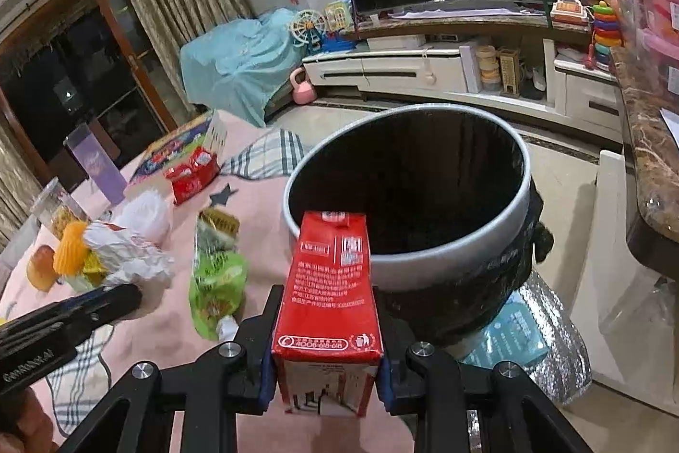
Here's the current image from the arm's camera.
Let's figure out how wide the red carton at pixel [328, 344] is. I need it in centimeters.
3.2 cm.
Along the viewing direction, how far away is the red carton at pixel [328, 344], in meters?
0.081 m.
